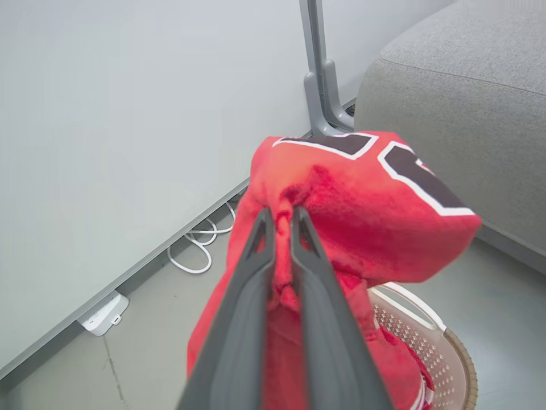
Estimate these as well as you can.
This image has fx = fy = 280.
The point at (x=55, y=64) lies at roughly 15.3 in from the camera.
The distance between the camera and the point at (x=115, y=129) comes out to 18.8 in.
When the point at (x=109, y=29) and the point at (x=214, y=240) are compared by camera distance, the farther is the point at (x=214, y=240).
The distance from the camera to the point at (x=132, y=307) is 25.8 in.
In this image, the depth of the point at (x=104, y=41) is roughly 16.2 in.
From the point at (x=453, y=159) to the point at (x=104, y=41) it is 22.0 in.
